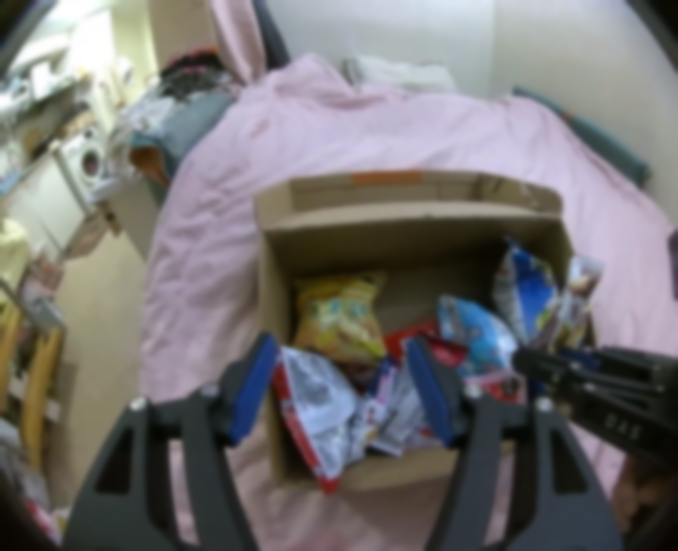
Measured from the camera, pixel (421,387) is 9.2 centimeters away.
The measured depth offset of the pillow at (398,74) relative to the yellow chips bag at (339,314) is 88.9 centimeters.
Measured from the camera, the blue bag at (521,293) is 18.4 centimeters away.
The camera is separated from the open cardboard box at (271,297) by 18.2 centimeters.
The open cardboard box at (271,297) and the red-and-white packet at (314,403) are 7.9 centimeters apart.
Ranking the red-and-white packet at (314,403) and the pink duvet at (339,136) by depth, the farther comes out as the pink duvet.
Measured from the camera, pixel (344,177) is 33.8 centimeters away.
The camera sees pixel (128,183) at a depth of 49.8 centimeters.
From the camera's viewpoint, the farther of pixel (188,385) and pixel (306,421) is pixel (188,385).
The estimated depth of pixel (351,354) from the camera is 19.5 centimeters.
